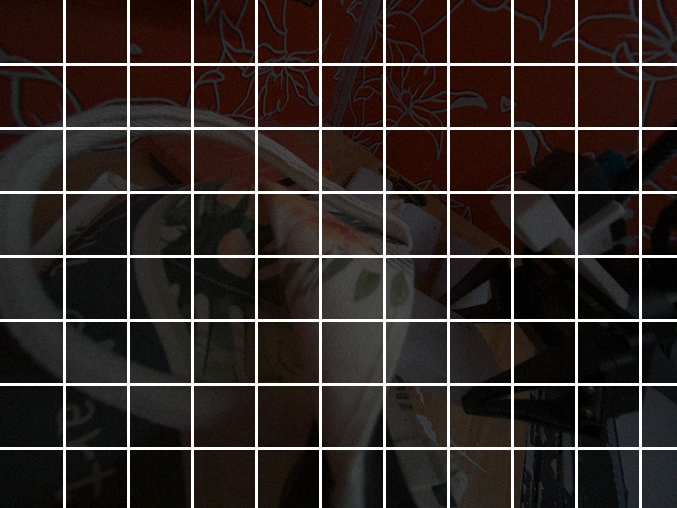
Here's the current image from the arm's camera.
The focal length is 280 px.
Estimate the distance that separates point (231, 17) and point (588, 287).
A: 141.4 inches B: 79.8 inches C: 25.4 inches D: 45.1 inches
C
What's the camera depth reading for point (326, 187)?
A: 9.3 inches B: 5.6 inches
B
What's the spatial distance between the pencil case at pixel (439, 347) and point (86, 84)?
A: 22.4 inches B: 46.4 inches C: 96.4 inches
A
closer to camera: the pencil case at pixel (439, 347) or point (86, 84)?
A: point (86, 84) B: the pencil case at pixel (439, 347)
B
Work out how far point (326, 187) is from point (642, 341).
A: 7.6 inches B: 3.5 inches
A
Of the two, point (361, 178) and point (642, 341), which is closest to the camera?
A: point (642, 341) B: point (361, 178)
A
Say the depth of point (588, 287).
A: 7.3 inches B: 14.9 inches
A
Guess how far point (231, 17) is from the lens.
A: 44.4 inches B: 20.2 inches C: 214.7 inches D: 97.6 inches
B
